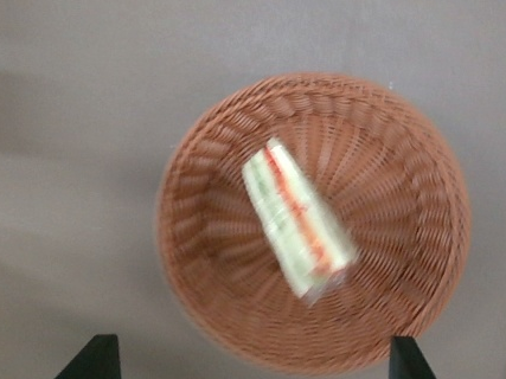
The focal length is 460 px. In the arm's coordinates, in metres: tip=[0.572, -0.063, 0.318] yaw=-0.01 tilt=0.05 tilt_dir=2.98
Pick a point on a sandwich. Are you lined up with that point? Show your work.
Sandwich: at (294, 219)
Where the gripper would land: (289, 215)
Gap right in the image ~ 0.004 m
Gap up in the image ~ -0.003 m
Image right, in the arm's axes = (cos(yaw), sin(yaw)) = (cos(-0.01), sin(-0.01)) = (1.000, -0.010)
Image up, in the arm's axes = (-sin(yaw), cos(yaw)) = (0.010, 1.000)
Move = gap right * image right + gap up * image up = 0.004 * (1.000, -0.010) + (-0.003) * (0.010, 1.000) = (0.004, -0.003) m
Goal = tip + move = (0.572, -0.063) + (0.004, -0.003) = (0.576, -0.066) m
Distance to move = sqrt(0.004**2 + (-0.003)**2) = 0.005 m
Lined up (within 0.02 m)? 0.005 < 0.02, so yes
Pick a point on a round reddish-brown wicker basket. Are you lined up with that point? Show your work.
Round reddish-brown wicker basket: at (431, 259)
Where the gripper would land: (289, 215)
Gap right in the image ~ 0.136 m
Gap up in the image ~ -0.056 m
Image right, in the arm's axes = (cos(yaw), sin(yaw)) = (cos(-0.01), sin(-0.01)) = (1.000, -0.010)
Image up, in the arm's axes = (-sin(yaw), cos(yaw)) = (0.010, 1.000)
Move = gap right * image right + gap up * image up = 0.136 * (1.000, -0.010) + (-0.056) * (0.010, 1.000) = (0.135, -0.057) m
Goal = tip + move = (0.572, -0.063) + (0.135, -0.057) = (0.707, -0.120) m
Distance to move = sqrt(0.135**2 + (-0.057)**2) = 0.147 m
Lined up (within 0.02 m)? 0.147 >= 0.02, so no
